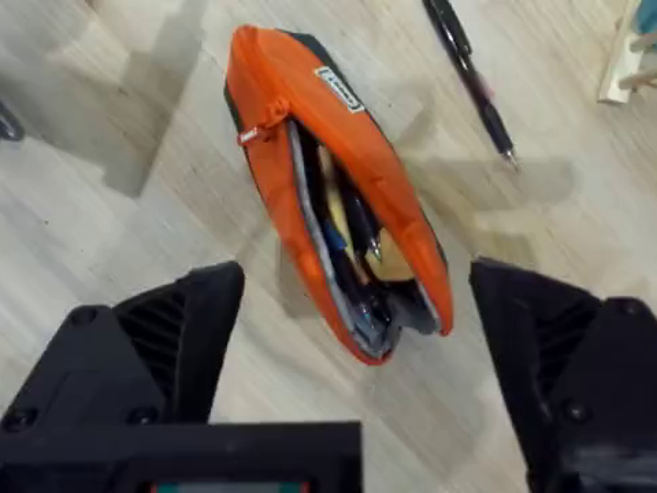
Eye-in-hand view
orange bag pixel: (337, 192)
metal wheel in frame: no
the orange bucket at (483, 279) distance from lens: orange bucket not visible
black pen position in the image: (470, 76)
